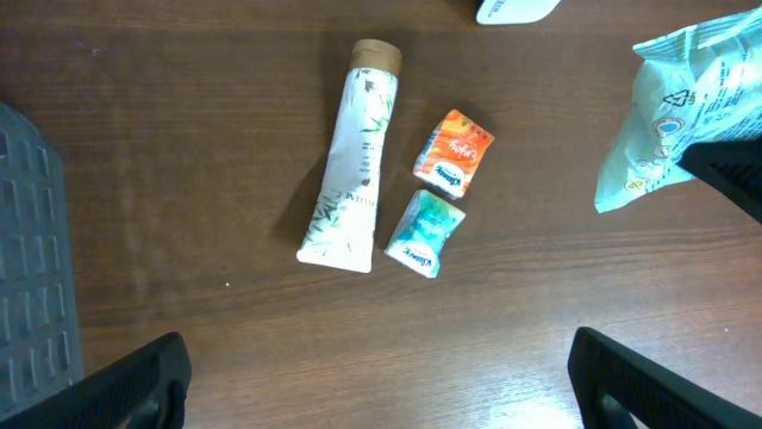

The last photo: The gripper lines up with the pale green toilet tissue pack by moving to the right.
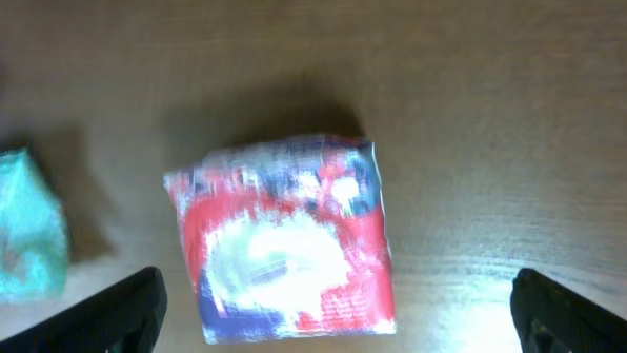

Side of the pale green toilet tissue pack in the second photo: left.
